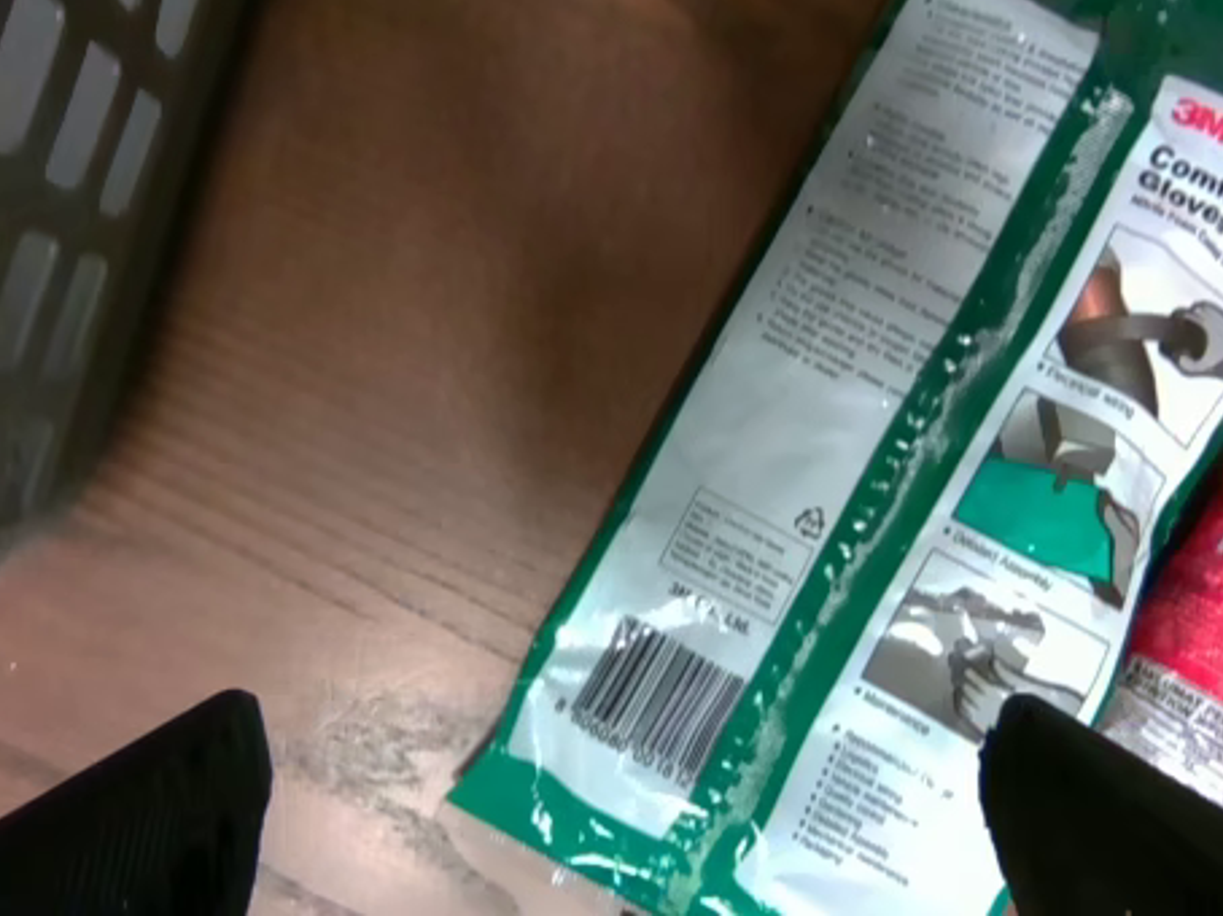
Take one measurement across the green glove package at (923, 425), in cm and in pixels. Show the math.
Real size: about 12.6 cm
Opposite edges: (723, 316), (1153, 552)
Apparent size = sqrt((1153 - 723)^2 + (552 - 316)^2) = 491 px
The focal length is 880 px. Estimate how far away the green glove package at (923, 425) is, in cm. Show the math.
Distance = focal length * real size / apparent size = 880 * 12.6 / 491 = 22.6 cm
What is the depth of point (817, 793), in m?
0.222
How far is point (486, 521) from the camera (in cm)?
23.4
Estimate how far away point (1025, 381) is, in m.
0.221
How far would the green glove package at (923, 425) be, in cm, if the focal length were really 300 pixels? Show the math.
Distance = focal length * real size / apparent size = 300 * 12.6 / 491 = 7.7 cm
